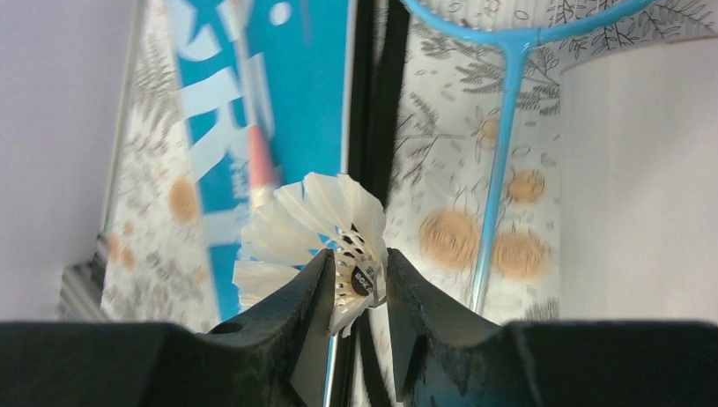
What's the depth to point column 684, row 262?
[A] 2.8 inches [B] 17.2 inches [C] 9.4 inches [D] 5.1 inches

[D]

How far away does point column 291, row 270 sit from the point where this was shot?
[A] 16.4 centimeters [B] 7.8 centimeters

[A]

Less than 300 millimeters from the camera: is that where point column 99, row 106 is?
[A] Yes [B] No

[B]

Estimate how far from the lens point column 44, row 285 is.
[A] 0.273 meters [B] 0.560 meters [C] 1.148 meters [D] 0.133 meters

[B]

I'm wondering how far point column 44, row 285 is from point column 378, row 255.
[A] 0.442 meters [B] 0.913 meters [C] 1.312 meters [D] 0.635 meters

[D]

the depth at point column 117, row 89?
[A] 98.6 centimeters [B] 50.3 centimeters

[B]

